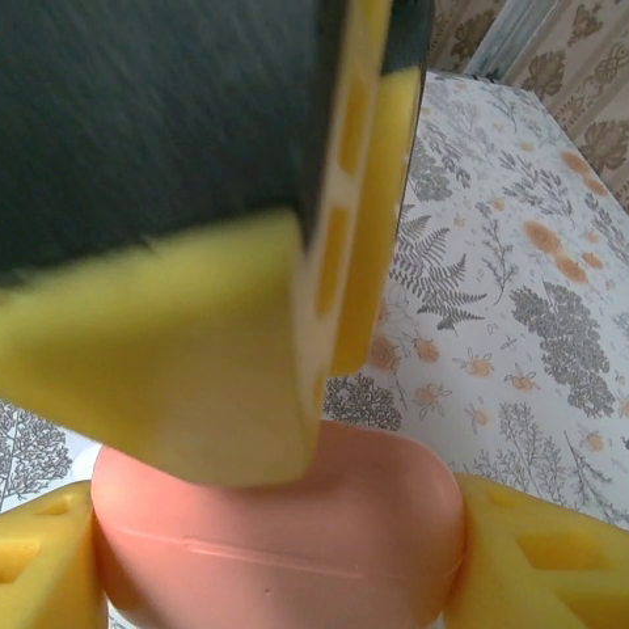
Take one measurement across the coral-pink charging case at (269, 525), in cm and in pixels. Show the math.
Real size ≈ 5.3 cm
Edge pixels: (98, 525), (463, 525)
Apparent size = 463 - 98 = 365 px
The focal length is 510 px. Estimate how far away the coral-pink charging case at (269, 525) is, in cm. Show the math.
Depth = focal length * real size / apparent size = 510 * 5.3 / 365 = 7.4 cm
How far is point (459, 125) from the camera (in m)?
0.578
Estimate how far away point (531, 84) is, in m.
0.697
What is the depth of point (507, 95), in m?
0.662
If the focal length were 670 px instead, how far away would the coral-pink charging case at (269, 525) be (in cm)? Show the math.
Depth = focal length * real size / apparent size = 670 * 5.3 / 365 = 9.7 cm
